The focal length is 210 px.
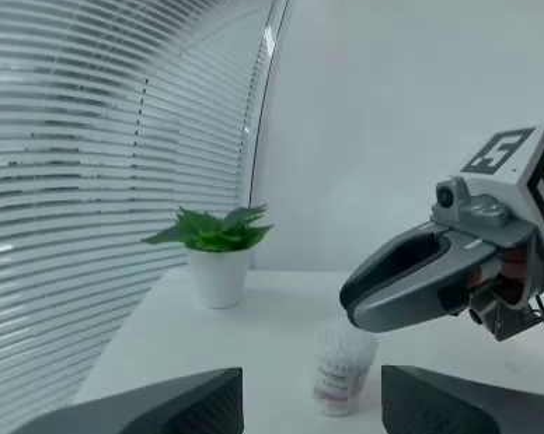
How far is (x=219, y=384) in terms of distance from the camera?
0.066 metres

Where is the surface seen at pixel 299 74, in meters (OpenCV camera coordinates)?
(0.076, -0.523, 0.732)

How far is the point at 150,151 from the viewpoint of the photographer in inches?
18.50

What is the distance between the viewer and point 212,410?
0.184 ft

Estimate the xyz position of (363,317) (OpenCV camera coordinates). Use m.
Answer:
(0.056, 0.062, 0.113)

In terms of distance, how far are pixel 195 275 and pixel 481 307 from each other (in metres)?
0.363

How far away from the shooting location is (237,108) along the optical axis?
2.092 feet

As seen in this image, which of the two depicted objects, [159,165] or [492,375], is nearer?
[492,375]

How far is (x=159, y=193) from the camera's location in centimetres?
50.0

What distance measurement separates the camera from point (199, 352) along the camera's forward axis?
229 millimetres

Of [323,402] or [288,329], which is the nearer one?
[323,402]

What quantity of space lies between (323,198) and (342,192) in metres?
0.067

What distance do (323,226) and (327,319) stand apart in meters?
0.412

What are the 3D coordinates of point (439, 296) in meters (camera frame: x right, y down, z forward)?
(0.097, 0.044, 0.092)

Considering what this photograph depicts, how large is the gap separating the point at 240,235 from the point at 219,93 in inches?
17.91

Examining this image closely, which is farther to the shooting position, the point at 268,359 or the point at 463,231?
the point at 268,359

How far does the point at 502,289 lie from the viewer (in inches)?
3.50

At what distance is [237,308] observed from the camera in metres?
0.344

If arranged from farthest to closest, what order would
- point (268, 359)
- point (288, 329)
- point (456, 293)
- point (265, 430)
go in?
point (288, 329), point (268, 359), point (265, 430), point (456, 293)

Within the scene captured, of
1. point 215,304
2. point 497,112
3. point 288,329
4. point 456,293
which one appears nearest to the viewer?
point 456,293

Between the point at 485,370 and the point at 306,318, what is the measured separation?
29.0 cm

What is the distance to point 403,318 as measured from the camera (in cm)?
10.2

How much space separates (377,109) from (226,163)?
51.5 centimetres
